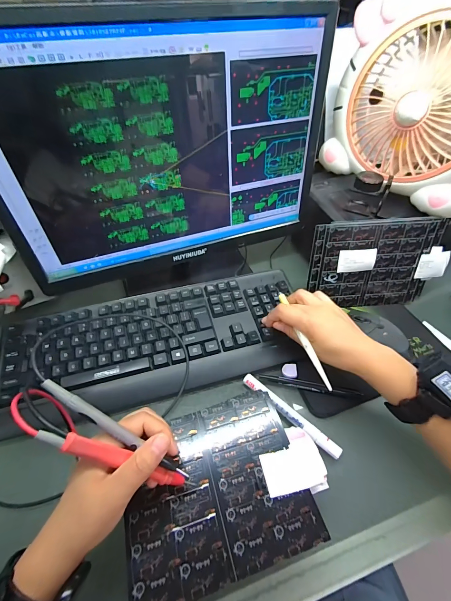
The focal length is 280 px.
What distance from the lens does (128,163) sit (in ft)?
1.159

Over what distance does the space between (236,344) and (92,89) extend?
0.343 m

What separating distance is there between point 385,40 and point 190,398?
562 millimetres

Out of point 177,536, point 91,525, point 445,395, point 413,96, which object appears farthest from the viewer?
point 413,96

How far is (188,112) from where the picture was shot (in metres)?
0.707

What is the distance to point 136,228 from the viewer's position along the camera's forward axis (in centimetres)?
40.6

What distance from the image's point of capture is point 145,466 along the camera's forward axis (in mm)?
223

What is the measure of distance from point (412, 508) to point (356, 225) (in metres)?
0.364

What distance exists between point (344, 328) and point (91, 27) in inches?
15.95

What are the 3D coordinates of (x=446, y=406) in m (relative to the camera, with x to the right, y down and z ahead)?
(0.216, 0.104, 0.278)

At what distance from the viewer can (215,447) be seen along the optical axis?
29.5 cm

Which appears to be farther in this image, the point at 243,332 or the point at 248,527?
the point at 243,332

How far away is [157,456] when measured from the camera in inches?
9.04

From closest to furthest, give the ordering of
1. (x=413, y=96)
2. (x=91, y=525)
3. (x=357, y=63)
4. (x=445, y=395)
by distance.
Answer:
1. (x=91, y=525)
2. (x=445, y=395)
3. (x=413, y=96)
4. (x=357, y=63)

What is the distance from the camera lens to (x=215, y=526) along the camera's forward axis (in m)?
0.252

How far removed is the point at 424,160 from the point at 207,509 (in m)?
0.534

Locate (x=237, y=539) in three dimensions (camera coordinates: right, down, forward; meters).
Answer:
(0.011, 0.208, 0.246)

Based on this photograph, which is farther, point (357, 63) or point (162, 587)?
point (357, 63)

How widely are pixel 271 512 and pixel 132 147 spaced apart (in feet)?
1.374

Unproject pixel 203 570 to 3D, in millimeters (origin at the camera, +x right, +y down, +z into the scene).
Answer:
(-18, 222, 233)

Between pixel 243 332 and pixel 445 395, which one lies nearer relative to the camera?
pixel 445 395

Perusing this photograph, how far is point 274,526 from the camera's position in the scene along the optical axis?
0.830 ft

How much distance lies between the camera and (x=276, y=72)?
350 millimetres
